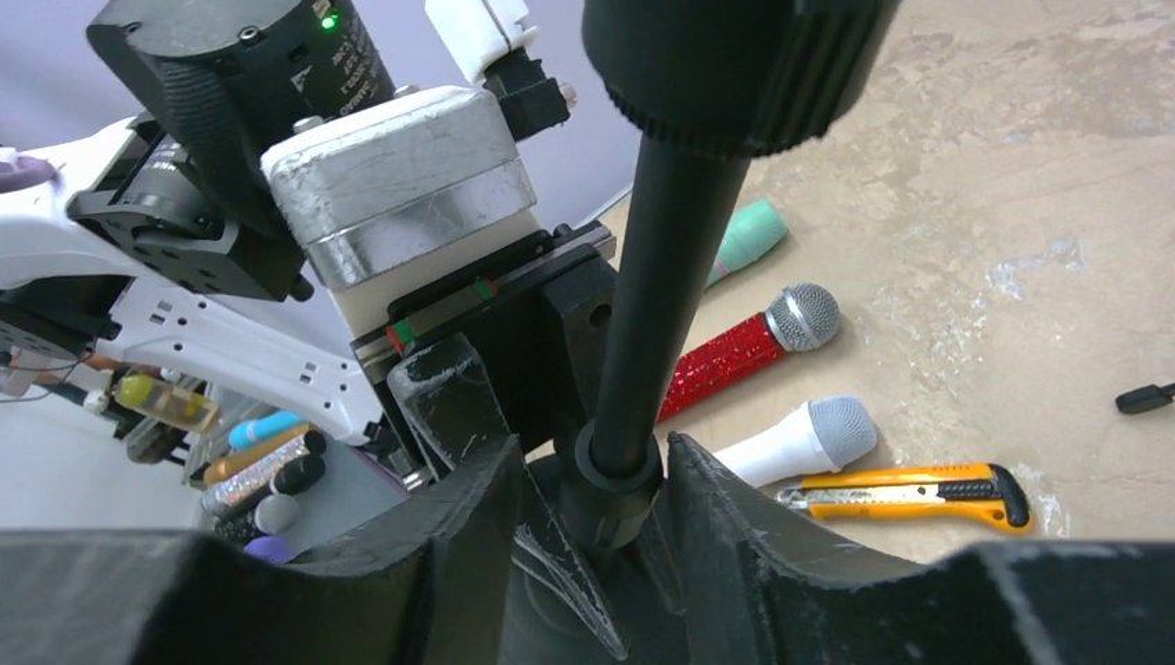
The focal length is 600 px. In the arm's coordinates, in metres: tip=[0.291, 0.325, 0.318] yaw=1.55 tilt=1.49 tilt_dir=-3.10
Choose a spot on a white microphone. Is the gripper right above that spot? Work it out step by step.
White microphone: at (826, 432)
Going straight down, the gripper lands at: (892, 647)
Gap right in the image ≈ 0.003 m
Gap up in the image ≈ 0.117 m
Image right, in the arm's axes = (cos(yaw), sin(yaw)) = (cos(1.55), sin(1.55)) = (0.021, 1.000)
Image up, in the arm's axes = (-sin(yaw), cos(yaw)) = (-1.000, 0.021)
Move = gap right · image right + gap up · image up = 0.003 · (0.021, 1.000) + 0.117 · (-1.000, 0.021) = (-0.117, 0.005) m
Target = tip + move = (0.291, 0.325) + (-0.117, 0.005) = (0.174, 0.330) m
Distance to move = √((-0.117)² + 0.005²) = 0.117 m
Lined up (within 0.02 m)? 0.117 ≥ 0.02, so no
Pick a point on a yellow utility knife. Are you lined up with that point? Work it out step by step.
Yellow utility knife: at (965, 491)
Going straight down, the gripper lands at: (892, 647)
Gap right in the image ≈ 0.066 m
Gap up in the image ≈ 0.071 m
Image right, in the arm's axes = (cos(yaw), sin(yaw)) = (cos(1.55), sin(1.55)) = (0.021, 1.000)
Image up, in the arm's axes = (-sin(yaw), cos(yaw)) = (-1.000, 0.021)
Move = gap right · image right + gap up · image up = 0.066 · (0.021, 1.000) + 0.071 · (-1.000, 0.021) = (-0.070, 0.067) m
Target = tip + move = (0.291, 0.325) + (-0.070, 0.067) = (0.221, 0.392) m
Distance to move = √((-0.070)² + 0.067²) = 0.097 m
Lined up (within 0.02 m)? 0.097 ≥ 0.02, so no
